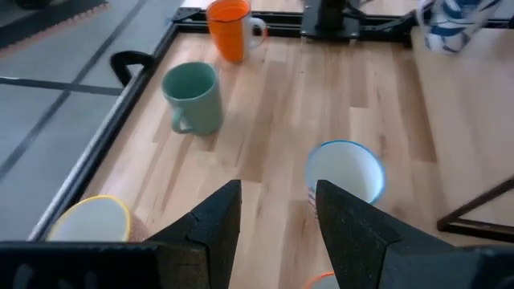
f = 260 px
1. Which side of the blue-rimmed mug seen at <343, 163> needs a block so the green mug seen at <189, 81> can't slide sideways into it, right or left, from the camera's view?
Left
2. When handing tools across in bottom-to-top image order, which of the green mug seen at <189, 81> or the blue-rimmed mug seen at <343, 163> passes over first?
The blue-rimmed mug
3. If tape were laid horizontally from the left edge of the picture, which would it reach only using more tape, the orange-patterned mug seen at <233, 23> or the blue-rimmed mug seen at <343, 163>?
The blue-rimmed mug
